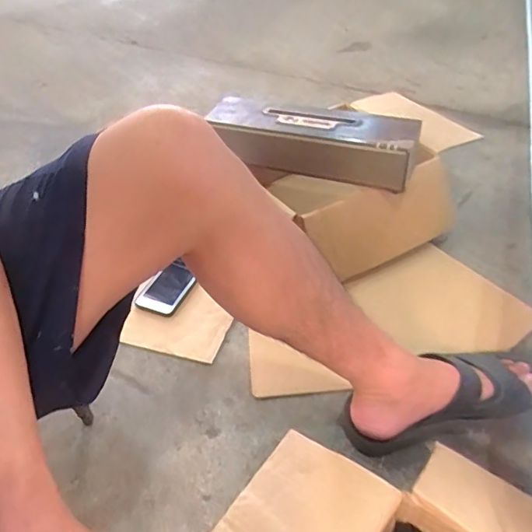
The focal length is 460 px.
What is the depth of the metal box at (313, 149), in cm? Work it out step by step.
Edge pixels: (205, 119), (416, 149)
True span ≈ 39.2 cm
Span in pixels = √((416 − 205)² + (149 − 119)²) = 213 px
Depth = focal length × true span / span in pixels = 460 × 39.2 / 213 = 84.7 cm
